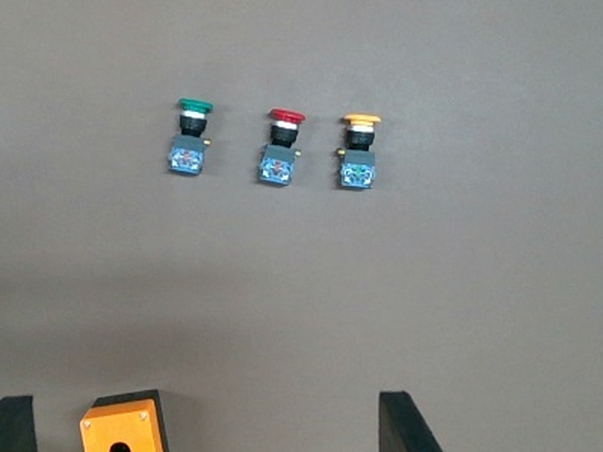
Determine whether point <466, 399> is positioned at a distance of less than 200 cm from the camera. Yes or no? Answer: yes
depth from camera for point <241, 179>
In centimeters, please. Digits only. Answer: 63.7
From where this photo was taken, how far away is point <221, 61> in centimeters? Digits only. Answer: 62.5
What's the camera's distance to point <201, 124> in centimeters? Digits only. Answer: 61.2
